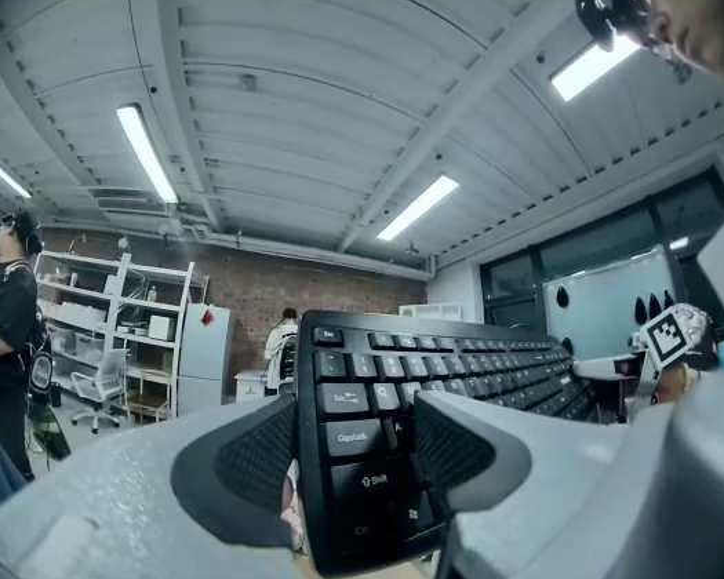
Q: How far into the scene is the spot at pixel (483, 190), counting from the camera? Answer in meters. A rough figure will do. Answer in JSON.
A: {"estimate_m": 2.05}
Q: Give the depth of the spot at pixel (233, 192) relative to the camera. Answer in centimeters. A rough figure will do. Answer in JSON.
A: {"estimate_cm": 218}
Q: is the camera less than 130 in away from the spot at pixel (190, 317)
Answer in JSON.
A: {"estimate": true}
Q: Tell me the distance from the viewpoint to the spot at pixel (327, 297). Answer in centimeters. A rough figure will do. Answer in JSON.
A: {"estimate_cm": 335}
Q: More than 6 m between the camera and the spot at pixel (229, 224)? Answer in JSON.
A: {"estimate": false}
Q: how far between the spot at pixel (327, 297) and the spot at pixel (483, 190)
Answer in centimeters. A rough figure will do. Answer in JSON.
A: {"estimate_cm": 265}
